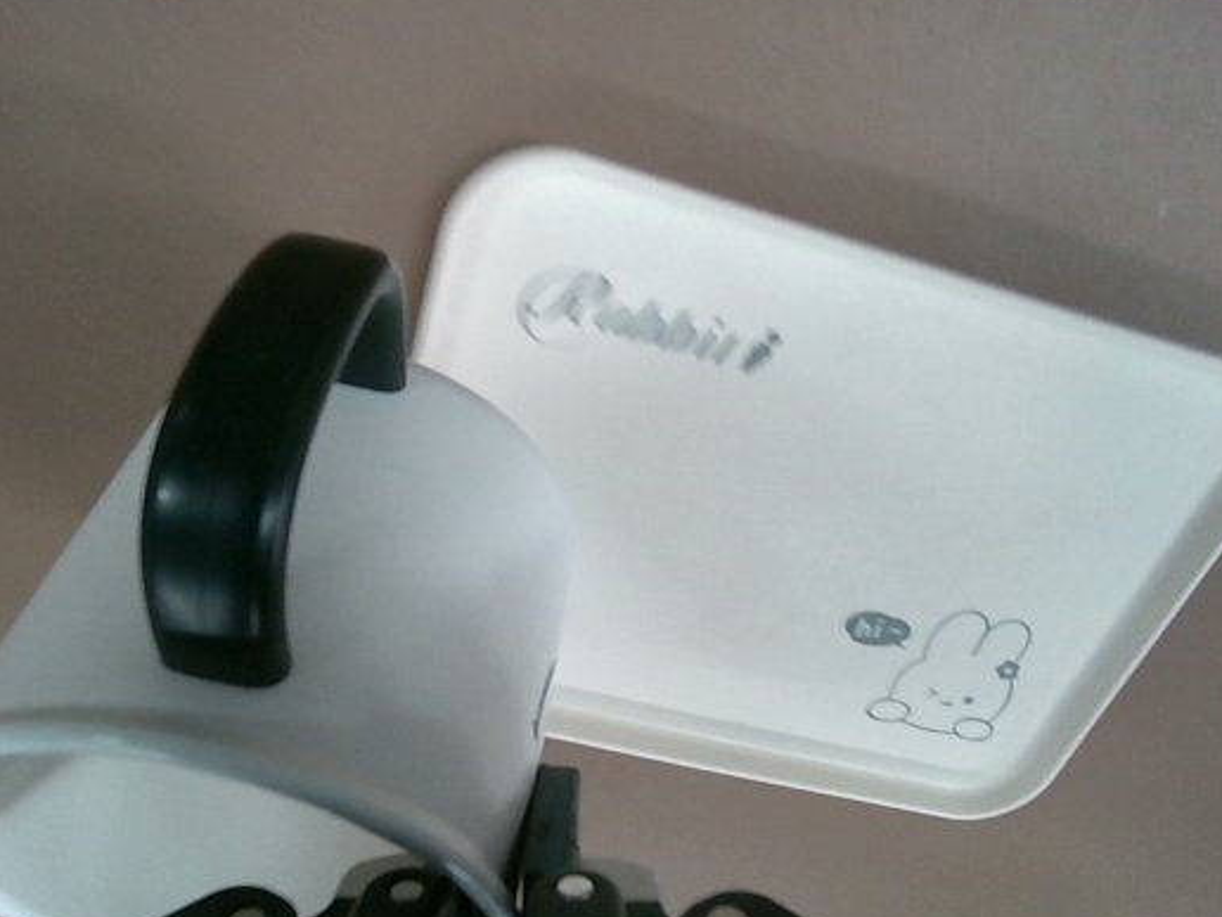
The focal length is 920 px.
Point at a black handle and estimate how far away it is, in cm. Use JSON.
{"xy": [313, 316], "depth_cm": 10.6}
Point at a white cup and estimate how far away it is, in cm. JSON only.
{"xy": [98, 790], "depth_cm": 15.8}
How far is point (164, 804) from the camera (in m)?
0.166
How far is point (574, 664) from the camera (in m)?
0.372
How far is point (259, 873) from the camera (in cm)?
16.9
